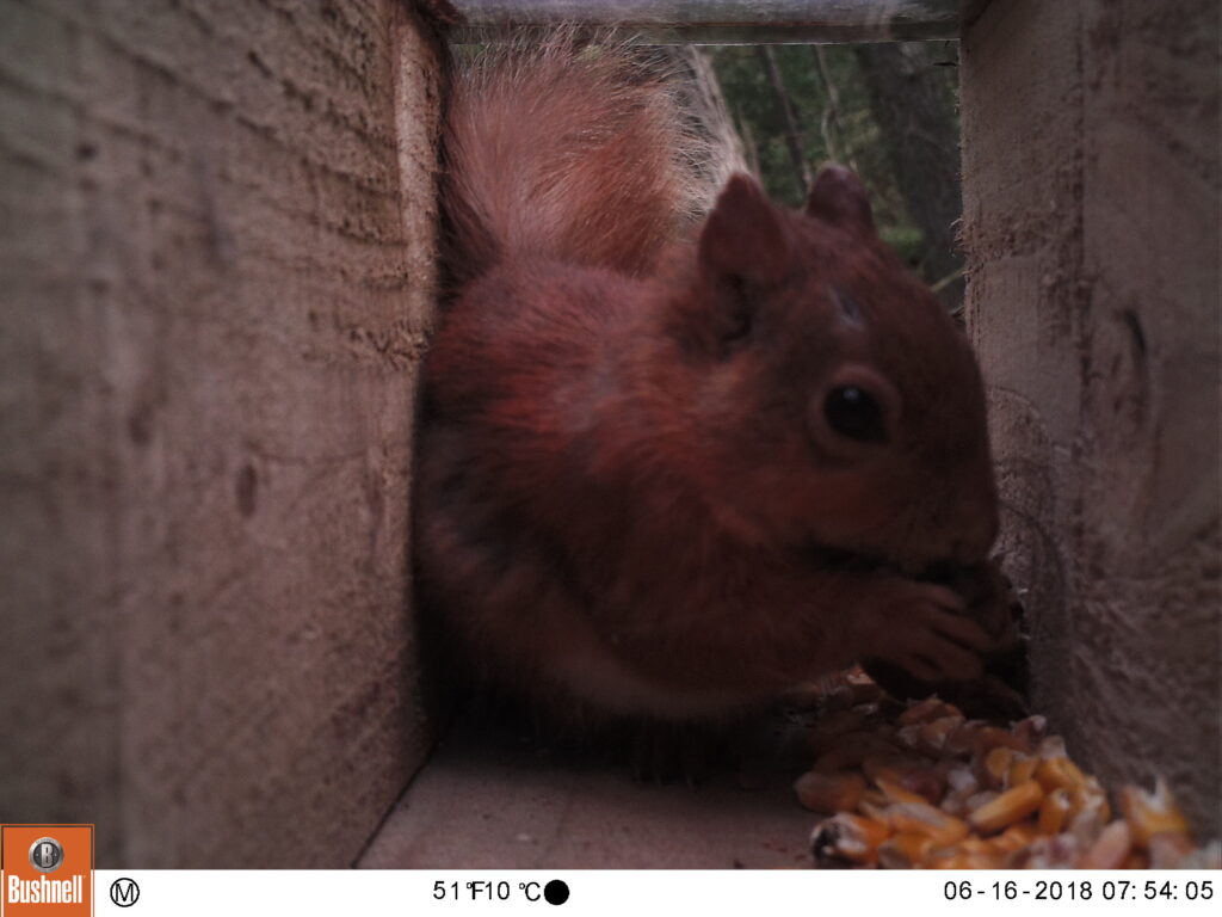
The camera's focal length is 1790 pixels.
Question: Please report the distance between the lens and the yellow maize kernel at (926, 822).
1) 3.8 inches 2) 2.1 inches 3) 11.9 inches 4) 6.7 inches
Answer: 3

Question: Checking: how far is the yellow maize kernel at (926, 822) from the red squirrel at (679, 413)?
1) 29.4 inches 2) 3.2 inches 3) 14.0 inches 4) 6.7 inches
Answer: 2

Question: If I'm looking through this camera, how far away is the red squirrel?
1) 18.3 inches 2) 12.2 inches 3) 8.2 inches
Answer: 2

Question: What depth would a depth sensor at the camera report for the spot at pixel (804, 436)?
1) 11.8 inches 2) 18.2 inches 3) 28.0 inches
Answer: 1

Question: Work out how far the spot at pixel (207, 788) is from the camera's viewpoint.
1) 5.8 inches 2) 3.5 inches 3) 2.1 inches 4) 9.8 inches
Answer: 4

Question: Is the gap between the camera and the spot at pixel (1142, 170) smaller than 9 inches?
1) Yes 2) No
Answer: 2

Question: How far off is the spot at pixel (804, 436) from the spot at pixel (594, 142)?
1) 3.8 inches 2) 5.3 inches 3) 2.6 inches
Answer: 2

